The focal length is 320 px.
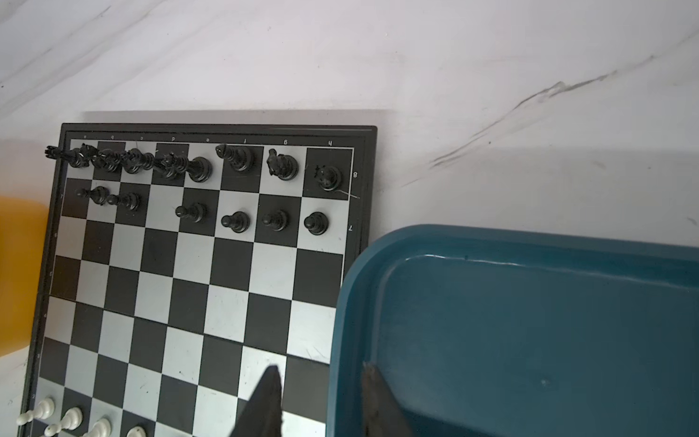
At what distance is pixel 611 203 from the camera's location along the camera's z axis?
0.699ft

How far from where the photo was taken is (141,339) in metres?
0.255

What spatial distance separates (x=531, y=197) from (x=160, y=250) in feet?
0.933

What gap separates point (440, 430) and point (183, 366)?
195 mm

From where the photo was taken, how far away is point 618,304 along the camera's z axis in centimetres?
20.7

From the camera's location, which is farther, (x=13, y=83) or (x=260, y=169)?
(x=13, y=83)

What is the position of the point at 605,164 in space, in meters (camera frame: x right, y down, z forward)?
(0.159, -0.032, 0.215)

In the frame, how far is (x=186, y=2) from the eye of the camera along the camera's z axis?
287 mm

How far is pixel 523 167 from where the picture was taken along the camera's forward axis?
0.732 feet

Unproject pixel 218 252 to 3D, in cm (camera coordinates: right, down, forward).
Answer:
(-10.5, 2.5, 24.4)

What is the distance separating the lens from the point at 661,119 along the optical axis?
0.210m

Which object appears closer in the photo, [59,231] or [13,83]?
[59,231]

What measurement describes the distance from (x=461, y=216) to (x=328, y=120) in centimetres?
12.2

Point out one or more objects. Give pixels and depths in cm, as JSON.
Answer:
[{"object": "dark blue tray", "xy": [563, 326], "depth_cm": 21.2}]

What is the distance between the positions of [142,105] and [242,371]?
0.830 feet

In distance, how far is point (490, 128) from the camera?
0.228 meters

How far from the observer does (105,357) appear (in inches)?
10.32

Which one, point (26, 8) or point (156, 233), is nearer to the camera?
point (156, 233)
